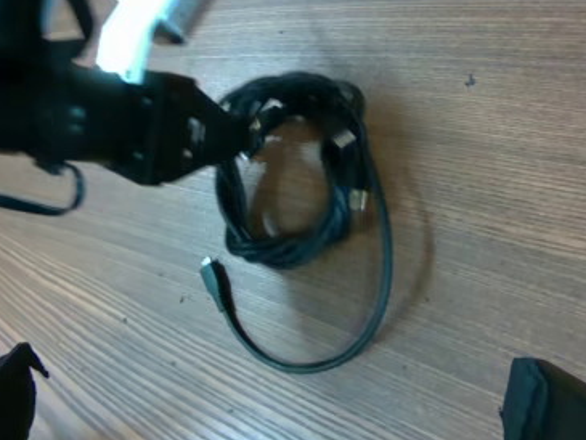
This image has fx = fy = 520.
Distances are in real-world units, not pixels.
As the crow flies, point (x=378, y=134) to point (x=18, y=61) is 0.225 meters.
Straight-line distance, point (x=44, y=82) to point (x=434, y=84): 0.238 meters.
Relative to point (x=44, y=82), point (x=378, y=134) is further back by 0.108 meters.
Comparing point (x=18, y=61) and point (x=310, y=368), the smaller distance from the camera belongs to point (x=18, y=61).
